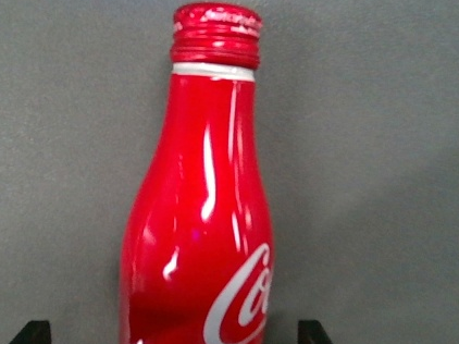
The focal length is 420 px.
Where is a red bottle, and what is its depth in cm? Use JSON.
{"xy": [197, 249], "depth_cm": 11.4}
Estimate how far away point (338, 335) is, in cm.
17.4
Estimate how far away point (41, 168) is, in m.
0.166
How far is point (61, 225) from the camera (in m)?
0.169
